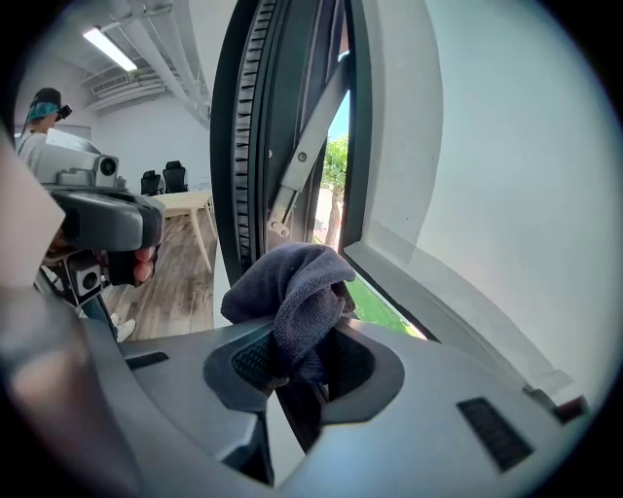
Prompt: Figure out whether the point at (407, 136) or the point at (181, 307) is nearer the camera.
Options: the point at (181, 307) | the point at (407, 136)
Response: the point at (407, 136)

Prompt: Along the viewing direction, how far away is the point at (232, 242)?
Options: 3.0 inches | 4.7 inches | 1.9 inches | 7.3 inches
Response: 7.3 inches

Prompt: What's the range from the camera to the point at (224, 261)?
Options: 8.0 inches | 16.6 inches
Response: 8.0 inches

Prompt: what depth is the point at (329, 193) at
Options: 12.2 inches | 17.1 inches | 8.6 inches
Response: 8.6 inches

Prompt: Find out if the point at (264, 238) is farther than 5 inches from the camera
Options: No | Yes
Response: Yes

